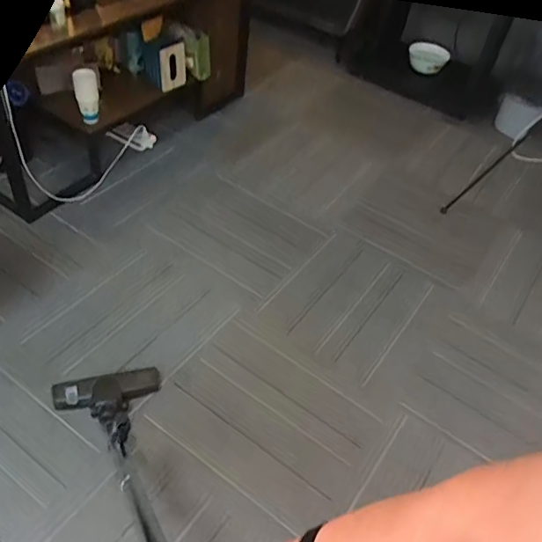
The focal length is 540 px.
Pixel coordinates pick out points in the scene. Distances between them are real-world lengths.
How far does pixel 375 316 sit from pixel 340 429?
0.419 meters

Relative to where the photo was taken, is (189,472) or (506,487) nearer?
(506,487)

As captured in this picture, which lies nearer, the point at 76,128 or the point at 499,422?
the point at 499,422

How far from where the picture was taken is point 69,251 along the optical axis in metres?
1.760

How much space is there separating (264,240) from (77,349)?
0.681 metres

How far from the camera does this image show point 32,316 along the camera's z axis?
4.926 ft

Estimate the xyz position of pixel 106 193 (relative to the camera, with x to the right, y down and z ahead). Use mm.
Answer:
(-586, -277, 1926)

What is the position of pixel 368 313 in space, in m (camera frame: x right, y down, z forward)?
(0.298, 0.131, 1.661)

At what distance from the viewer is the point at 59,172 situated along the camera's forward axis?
1.888 metres

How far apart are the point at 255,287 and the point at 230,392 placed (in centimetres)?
35.7

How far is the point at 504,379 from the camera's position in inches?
62.18

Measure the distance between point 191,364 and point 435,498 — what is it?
1171mm

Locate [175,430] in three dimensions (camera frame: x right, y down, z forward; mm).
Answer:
(-237, 396, 1345)

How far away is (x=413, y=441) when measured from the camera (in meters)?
1.451

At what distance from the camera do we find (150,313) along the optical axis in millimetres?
1547

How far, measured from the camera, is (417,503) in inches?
12.84

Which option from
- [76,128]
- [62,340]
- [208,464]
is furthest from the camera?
[76,128]

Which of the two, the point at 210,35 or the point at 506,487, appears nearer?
the point at 506,487

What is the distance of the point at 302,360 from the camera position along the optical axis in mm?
1515

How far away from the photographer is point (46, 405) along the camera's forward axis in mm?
1320

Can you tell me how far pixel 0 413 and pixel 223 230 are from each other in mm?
829

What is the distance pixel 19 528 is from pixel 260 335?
2.399 feet

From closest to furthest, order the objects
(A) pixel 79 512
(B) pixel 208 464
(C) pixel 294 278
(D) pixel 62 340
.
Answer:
(A) pixel 79 512 < (B) pixel 208 464 < (D) pixel 62 340 < (C) pixel 294 278
